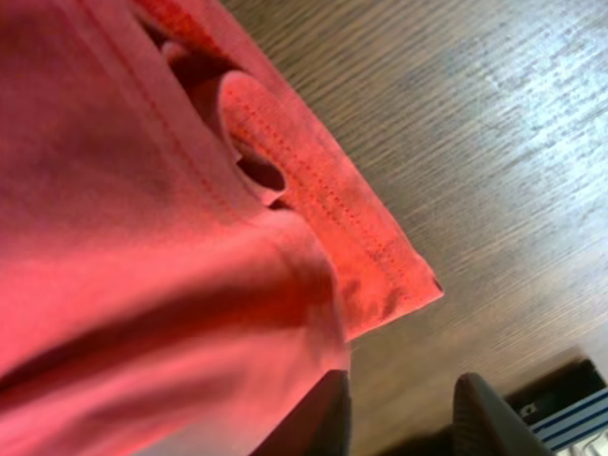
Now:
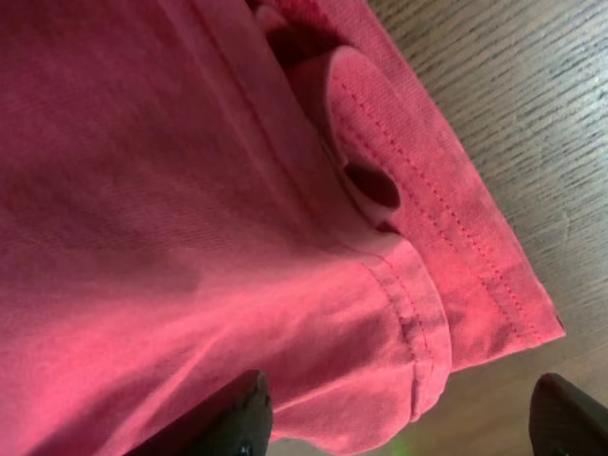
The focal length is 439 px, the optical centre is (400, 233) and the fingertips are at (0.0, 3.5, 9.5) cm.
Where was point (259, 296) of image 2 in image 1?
[179, 267]
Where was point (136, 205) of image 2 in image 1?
[71, 195]
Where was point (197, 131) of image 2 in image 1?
[120, 136]
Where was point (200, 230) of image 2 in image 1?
[126, 213]
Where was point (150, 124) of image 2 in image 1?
[80, 133]
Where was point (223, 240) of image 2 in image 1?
[145, 221]
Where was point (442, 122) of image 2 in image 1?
[320, 125]
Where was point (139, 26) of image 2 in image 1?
[71, 61]
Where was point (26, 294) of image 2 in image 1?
out of view
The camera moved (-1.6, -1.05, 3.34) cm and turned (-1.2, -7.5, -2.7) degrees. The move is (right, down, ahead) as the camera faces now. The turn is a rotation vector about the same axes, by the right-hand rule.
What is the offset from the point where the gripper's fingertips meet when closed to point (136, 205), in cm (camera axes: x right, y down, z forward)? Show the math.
In image 1: (71, 195)
Lens distortion: small
Corrected for the turn = (71, 195) rotated by (1.2, 7.5, 2.7) degrees = (155, 176)
Disparity in y = 176 - 205 = -29 px
Pixels from centre = 176 - 233 = -57 px
Depth = (focal length * move down - pixels from centre * move ahead) / disparity = (439 * (-1.05) - (-57) * 3.34) / (-29) = (-460.95 - (-190.38)) / (-29) = -270.57 / (-29) = 9.3 cm
Right of the camera = (x - centre x) * depth / focal length = (136 - 400) * 9.3 / 439 = -5.6 cm
Down from the camera = (y - centre y) * depth / focal length = (205 - 233) * 9.3 / 439 = -0.6 cm
Offset = (right, down, depth) - fingertips = (-5.6, -0.6, 9.3) - (0.0, 3.5, 9.5) = (-5.6, -4.1, -0.2) cm
Between the fingers? no
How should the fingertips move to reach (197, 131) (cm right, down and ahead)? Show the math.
In image 1: (120, 136)
Lens distortion: small, but the point shifts too little to triangulate reliably
Depth ≈ 9.7 cm
Right of the camera = (x - centre x) * depth / focal length = (197 - 400) * 9.7 / 439 = -4.5 cm
Down from the camera = (y - centre y) * depth / focal length = (131 - 233) * 9.7 / 439 = -2.3 cm
Offset = (right, down, depth) - fingertips = (-4.5, -2.3, 9.7) - (0.0, 3.5, 9.5) = (-4.5, -5.8, 0.2) cm
Between the fingers? no
